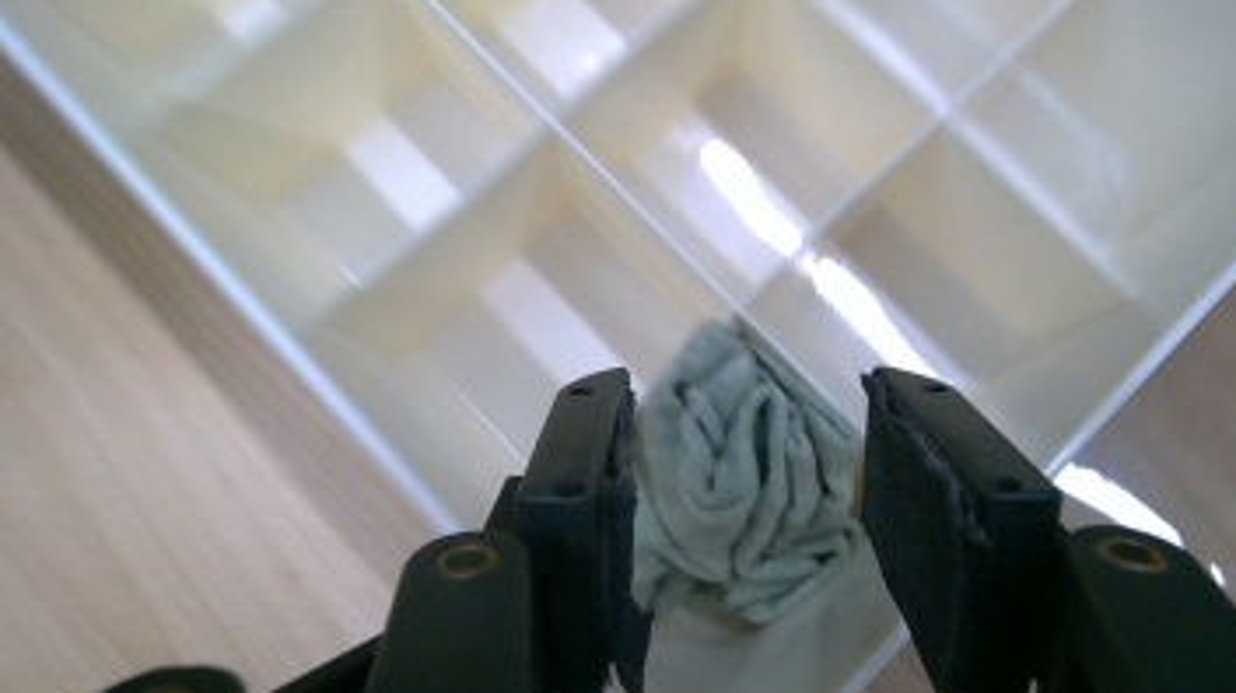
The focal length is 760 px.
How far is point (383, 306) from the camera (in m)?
0.171
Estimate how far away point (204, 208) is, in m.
0.159
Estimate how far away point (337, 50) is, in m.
0.181
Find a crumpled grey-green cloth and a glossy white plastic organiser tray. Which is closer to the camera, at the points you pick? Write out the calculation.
Crumpled grey-green cloth: at (744, 474), depth ≈ 14.5 cm
Glossy white plastic organiser tray: at (1066, 183), depth ≈ 21.2 cm
Depths: 14.5 < 21.2
Closer to the camera: crumpled grey-green cloth
